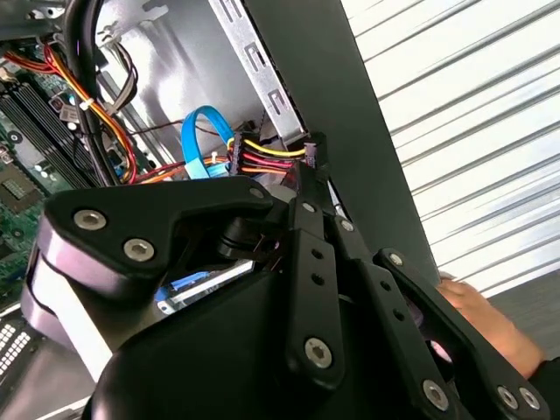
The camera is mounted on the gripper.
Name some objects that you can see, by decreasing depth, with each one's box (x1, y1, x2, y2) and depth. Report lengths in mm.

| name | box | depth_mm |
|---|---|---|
| black cable bundle | [115, 43, 138, 111] | 258 |
| black cable bundle | [64, 0, 120, 186] | 177 |

